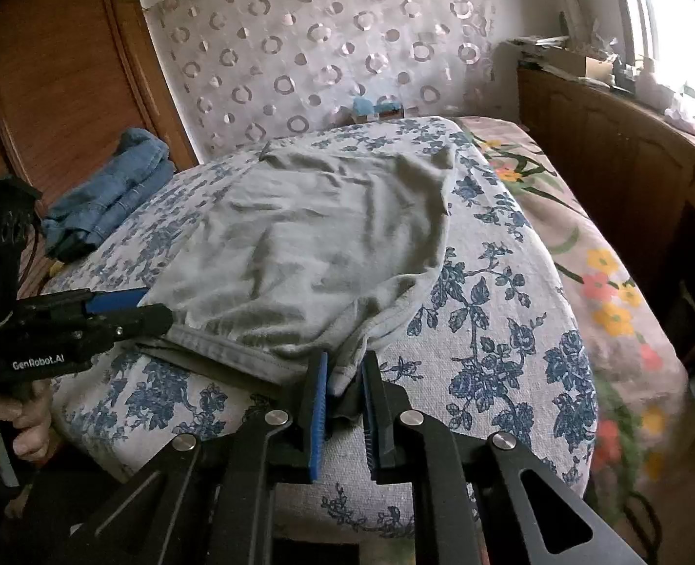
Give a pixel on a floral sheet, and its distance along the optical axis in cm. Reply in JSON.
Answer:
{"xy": [604, 265], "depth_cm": 48.7}

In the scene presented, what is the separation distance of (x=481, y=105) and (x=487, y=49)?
44.2cm

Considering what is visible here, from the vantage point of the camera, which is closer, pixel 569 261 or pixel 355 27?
pixel 569 261

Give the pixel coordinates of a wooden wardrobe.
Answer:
(62, 75)

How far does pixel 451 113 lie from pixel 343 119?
30.56 inches

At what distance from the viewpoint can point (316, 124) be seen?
2.137 metres

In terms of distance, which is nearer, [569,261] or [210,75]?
[569,261]

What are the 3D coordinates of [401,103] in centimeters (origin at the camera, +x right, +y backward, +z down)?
(37.3, -194.1, -124.0)

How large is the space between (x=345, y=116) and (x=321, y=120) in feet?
0.580

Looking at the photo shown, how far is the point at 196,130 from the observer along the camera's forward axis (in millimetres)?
2139

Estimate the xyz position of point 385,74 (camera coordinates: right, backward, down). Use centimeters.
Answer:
(26.1, -184.1, -142.5)

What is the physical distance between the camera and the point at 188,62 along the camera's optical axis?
172.9 cm

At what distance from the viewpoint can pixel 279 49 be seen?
172.0 cm

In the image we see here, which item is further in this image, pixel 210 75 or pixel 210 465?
pixel 210 75

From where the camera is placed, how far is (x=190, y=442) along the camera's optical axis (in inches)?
2.70

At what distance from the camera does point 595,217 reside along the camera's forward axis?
1235mm

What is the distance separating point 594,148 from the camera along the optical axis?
1.121m

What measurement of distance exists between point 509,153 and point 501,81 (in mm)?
1265

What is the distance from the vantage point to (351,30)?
1627 mm
